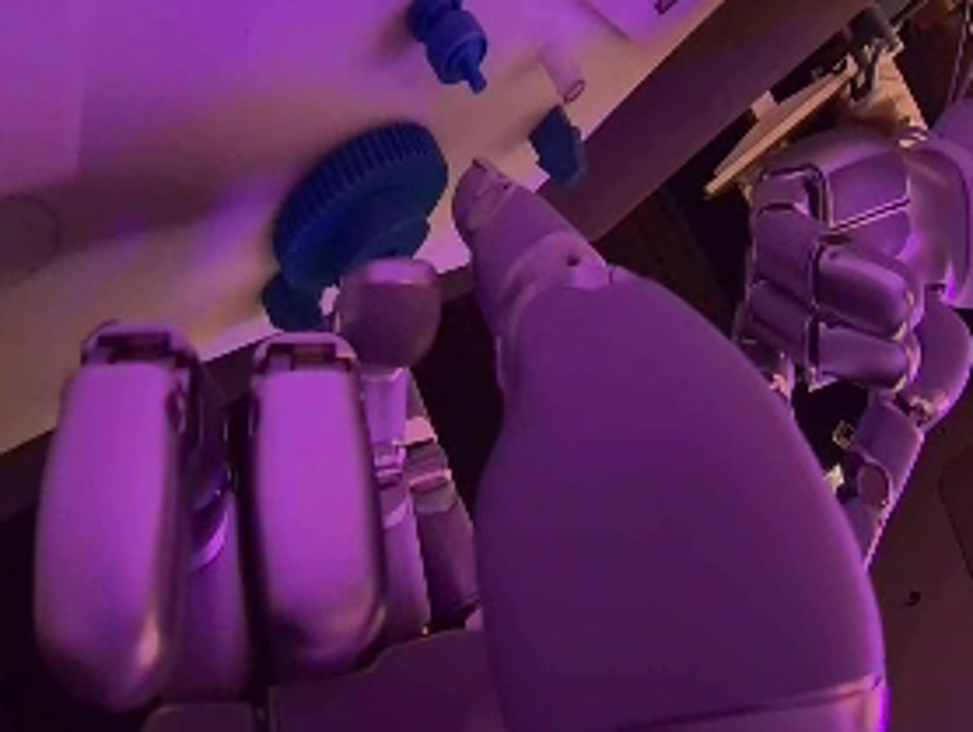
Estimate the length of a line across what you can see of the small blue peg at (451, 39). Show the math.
Actual span ≈ 1.3 cm
Edges: (426, 55), (479, 22)
Span in pixels = √((479 - 426)² + (55 - 22)²) = 62 px
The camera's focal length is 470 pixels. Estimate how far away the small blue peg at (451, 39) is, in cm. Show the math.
Distance from the camera = focal length · actual span / span in pixels = 470 · 1.3 / 62 = 9.9 cm
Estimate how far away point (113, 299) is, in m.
0.10
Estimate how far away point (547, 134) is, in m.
0.19
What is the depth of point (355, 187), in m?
0.12
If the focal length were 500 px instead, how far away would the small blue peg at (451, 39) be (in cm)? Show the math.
Distance from the camera = focal length · actual span / span in pixels = 500 · 1.3 / 62 = 10.5 cm
